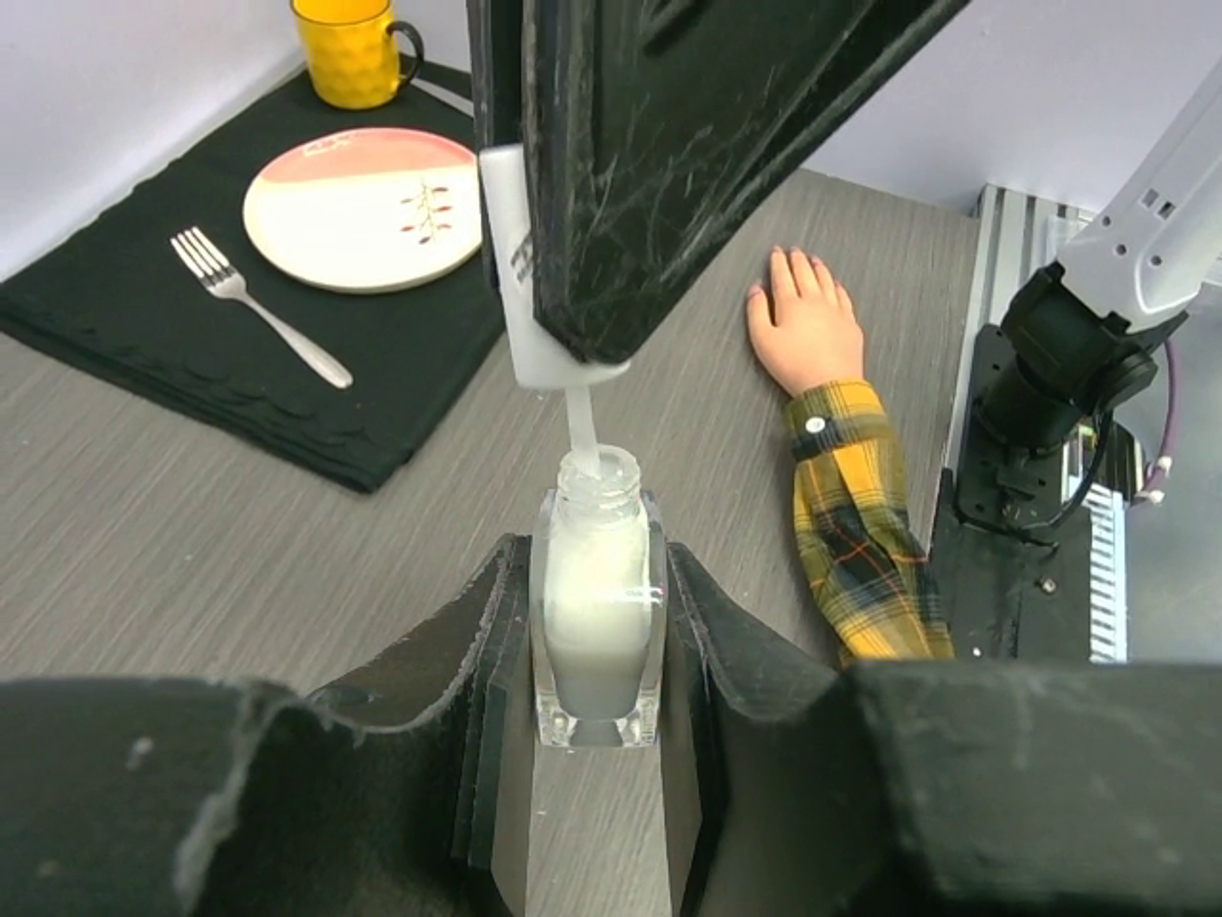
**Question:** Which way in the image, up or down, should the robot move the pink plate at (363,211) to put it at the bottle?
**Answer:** down

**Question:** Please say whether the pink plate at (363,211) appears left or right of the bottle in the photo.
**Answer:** left

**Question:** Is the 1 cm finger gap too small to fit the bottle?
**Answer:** Yes.

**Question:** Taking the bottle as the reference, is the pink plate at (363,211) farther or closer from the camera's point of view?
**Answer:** farther

